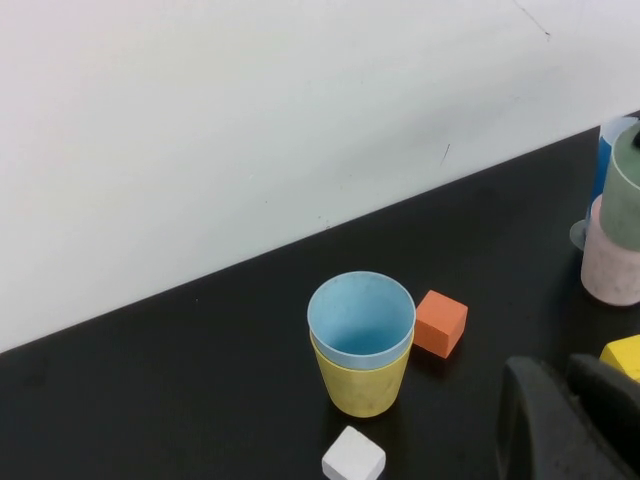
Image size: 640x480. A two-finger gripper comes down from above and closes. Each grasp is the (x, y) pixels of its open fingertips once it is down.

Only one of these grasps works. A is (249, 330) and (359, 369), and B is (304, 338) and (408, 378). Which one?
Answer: B

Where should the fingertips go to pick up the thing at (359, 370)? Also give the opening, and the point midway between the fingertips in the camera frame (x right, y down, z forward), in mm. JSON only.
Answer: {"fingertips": [[301, 331], [424, 330]], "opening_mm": 90, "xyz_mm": [30, 62, 448]}

